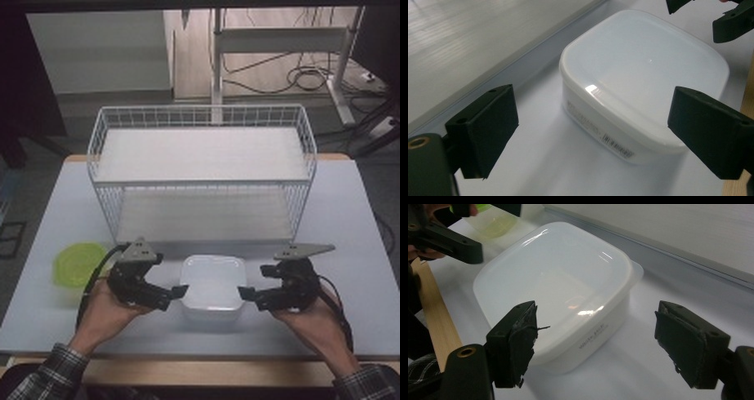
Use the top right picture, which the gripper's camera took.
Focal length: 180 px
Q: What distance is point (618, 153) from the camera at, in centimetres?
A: Roughly 15.7 centimetres.
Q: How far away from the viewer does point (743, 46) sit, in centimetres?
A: Roughly 28.8 centimetres.
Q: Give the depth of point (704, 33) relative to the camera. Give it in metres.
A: Roughly 0.287 metres.
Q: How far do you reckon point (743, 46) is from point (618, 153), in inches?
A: Roughly 11.9 inches.
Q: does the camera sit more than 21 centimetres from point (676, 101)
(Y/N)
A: N.
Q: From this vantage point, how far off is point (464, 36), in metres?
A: Roughly 0.194 metres.
